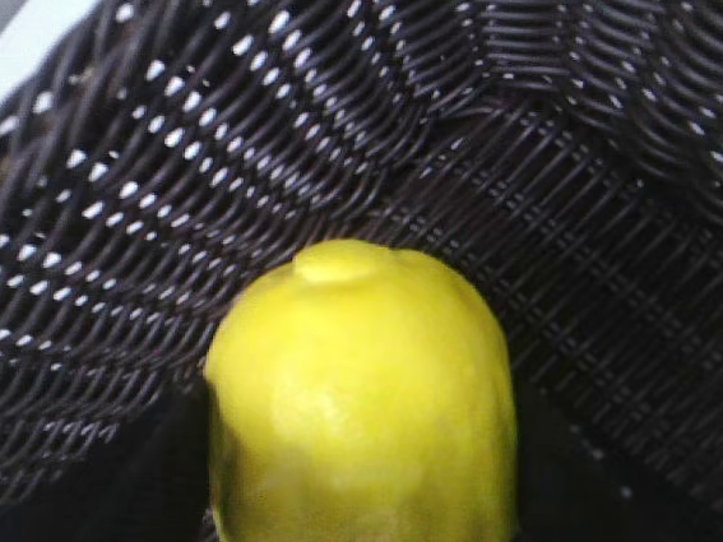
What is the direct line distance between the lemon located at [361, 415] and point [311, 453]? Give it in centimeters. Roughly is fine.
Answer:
1 centimetre
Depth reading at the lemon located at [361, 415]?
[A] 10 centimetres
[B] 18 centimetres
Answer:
A
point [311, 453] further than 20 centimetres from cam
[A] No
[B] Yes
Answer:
A
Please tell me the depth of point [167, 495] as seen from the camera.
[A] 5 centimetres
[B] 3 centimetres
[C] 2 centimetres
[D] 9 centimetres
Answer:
D
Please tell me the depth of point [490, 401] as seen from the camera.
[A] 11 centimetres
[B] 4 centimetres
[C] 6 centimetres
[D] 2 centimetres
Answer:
A
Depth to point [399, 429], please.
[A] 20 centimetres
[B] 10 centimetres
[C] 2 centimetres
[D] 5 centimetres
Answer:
B
